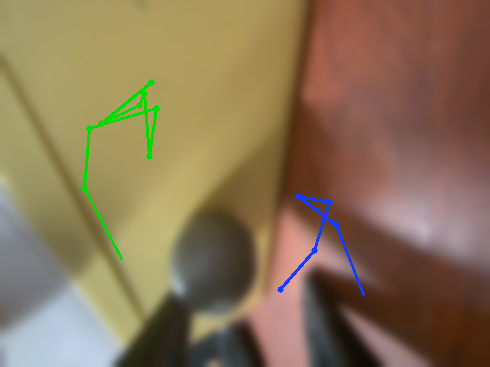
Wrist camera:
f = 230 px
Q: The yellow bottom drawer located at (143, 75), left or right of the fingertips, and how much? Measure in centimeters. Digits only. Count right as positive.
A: -2
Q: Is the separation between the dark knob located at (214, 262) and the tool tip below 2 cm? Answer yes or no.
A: no
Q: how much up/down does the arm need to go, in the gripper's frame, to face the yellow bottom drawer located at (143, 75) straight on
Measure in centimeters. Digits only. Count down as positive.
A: -8
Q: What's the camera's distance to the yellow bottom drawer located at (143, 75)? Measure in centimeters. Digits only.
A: 5
